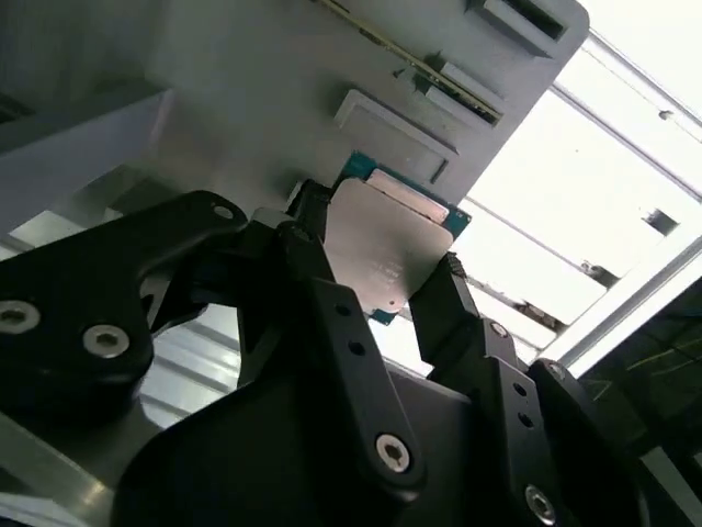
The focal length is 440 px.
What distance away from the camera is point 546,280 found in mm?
243

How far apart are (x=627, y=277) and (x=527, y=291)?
55 mm

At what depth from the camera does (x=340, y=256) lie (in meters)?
0.150

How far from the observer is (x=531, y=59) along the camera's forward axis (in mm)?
180

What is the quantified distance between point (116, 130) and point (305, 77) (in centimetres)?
7.9

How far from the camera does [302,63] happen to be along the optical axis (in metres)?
0.185

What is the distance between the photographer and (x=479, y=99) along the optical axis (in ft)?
0.556

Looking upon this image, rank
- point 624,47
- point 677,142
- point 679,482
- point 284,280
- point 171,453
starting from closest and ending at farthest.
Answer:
point 171,453 < point 284,280 < point 624,47 < point 677,142 < point 679,482

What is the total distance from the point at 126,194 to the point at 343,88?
111mm

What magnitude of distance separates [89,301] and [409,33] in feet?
0.534

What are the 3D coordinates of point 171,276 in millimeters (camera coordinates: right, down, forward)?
(-38, 3, 92)

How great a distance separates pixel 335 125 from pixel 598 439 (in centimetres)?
15.6

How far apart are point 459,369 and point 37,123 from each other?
5.40 inches

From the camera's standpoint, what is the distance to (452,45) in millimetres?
179

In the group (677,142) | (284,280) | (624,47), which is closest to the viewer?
(284,280)

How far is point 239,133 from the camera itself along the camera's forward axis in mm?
201

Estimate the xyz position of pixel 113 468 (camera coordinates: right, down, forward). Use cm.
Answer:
(-3.1, 2.8, 5.7)

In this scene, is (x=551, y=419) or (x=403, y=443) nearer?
(x=403, y=443)

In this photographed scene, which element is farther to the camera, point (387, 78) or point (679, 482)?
point (679, 482)

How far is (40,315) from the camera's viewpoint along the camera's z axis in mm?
61

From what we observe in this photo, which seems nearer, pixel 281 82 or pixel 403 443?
pixel 403 443

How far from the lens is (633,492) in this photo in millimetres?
84

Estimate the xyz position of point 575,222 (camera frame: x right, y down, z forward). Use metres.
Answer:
(0.118, -0.020, 0.225)
